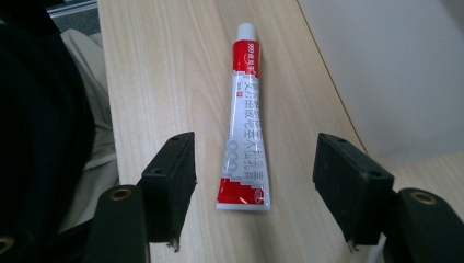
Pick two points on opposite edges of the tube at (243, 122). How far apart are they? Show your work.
Physical size ≈ 13.6 cm
Endpoints: (243, 23), (243, 209)
Apparent size = 209 - 23 = 186 px
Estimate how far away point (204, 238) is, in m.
0.153
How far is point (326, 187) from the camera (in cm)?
8.9
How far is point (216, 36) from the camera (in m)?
0.200
